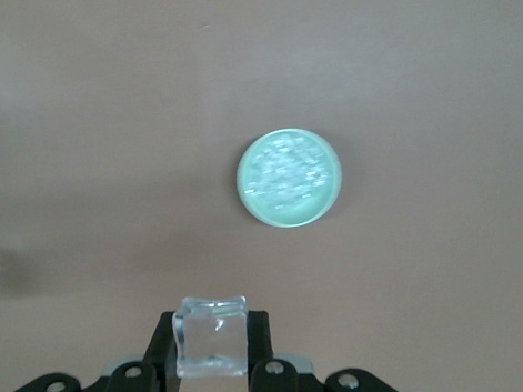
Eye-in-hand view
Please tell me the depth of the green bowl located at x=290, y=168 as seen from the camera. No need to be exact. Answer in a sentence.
In camera coordinates, the green bowl located at x=290, y=168 has a depth of 60 centimeters.
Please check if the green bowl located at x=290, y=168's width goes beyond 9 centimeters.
yes
